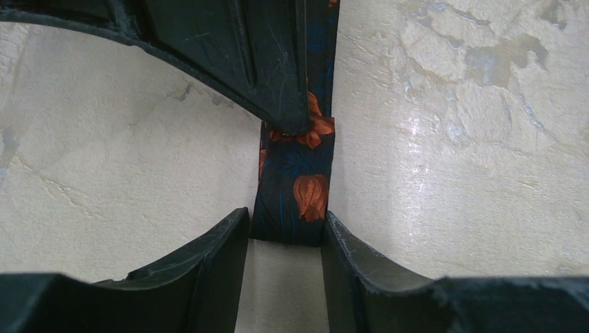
Operator: What's the remaining forward stroke to the fabric located at (295,156), in cm?
Robot: Roughly 2.1cm.
Operator: how much do we shift the wrist sideways to center the fingers on the fabric located at (295,156)
Give it in cm.
Robot: 0.6cm to the right.
